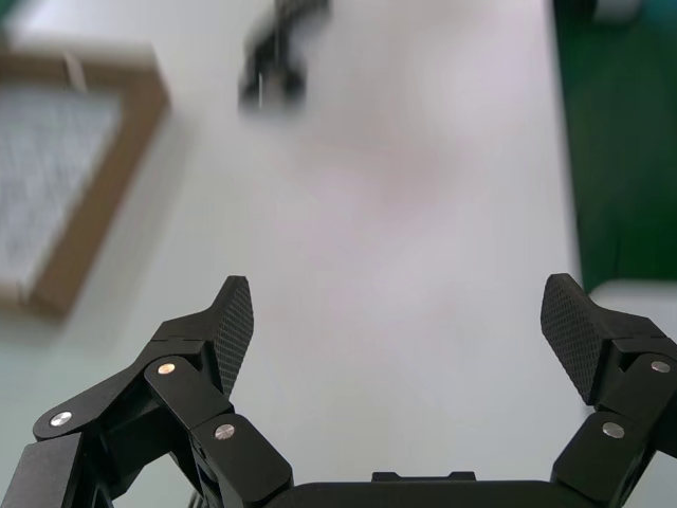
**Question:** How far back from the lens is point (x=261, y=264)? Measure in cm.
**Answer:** 36.9

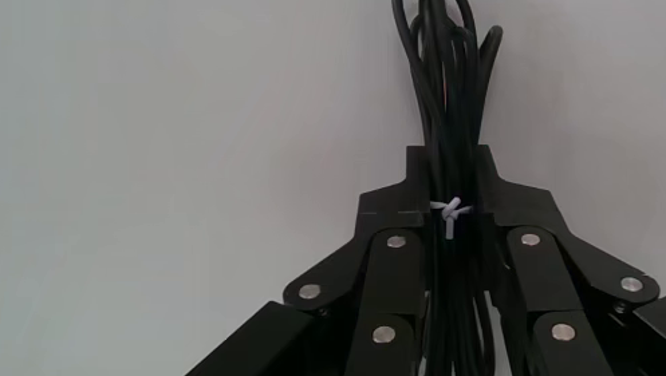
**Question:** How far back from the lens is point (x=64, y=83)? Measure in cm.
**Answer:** 21.2

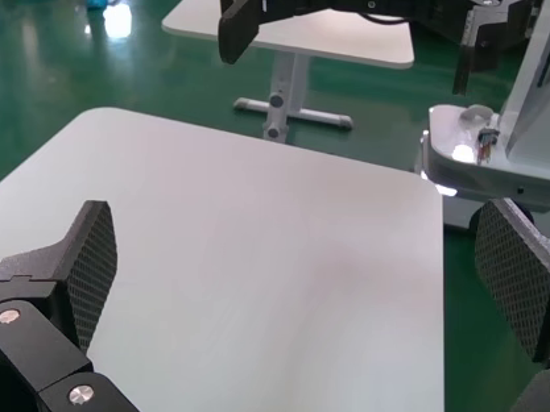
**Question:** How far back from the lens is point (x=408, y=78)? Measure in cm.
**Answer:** 318.0

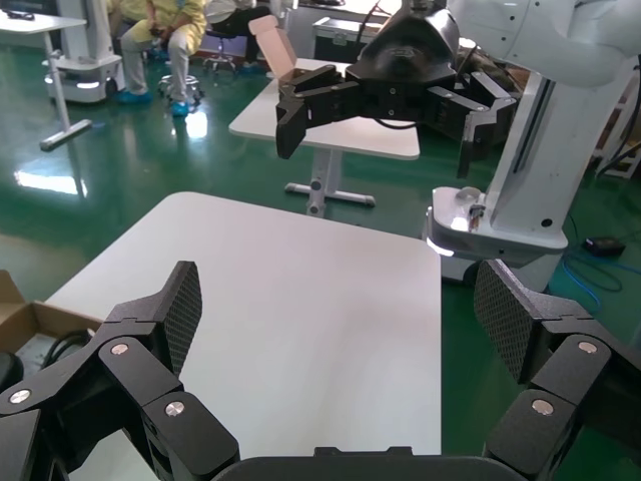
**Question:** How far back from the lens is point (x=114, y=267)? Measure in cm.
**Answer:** 73.6

